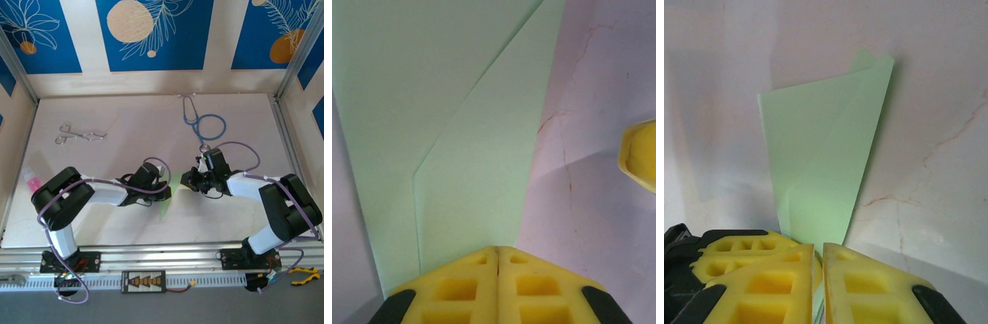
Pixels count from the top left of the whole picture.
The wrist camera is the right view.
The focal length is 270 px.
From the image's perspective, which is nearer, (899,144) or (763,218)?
(899,144)

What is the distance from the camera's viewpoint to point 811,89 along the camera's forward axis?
0.125m

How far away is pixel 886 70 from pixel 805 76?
45 mm

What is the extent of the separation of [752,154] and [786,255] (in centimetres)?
11.3

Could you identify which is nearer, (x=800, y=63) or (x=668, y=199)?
(x=800, y=63)

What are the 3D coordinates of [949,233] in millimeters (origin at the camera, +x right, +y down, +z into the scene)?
(42, 24, 92)

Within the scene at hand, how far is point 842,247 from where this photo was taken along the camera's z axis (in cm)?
8.6

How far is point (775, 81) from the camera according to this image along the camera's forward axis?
5.68 inches

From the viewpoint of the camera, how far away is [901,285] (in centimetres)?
6.5

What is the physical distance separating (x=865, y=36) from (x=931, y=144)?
0.046 metres

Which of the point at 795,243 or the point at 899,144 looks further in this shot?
the point at 795,243

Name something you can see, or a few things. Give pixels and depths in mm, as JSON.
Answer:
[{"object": "paper", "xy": [816, 148], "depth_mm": 132}]

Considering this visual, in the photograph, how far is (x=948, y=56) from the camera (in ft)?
0.264

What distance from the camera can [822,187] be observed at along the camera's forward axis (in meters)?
0.135

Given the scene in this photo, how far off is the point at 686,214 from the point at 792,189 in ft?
0.902

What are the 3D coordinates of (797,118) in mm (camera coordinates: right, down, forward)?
(-15, -23, 138)

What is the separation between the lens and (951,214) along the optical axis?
9.0 centimetres

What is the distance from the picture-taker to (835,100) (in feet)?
0.381
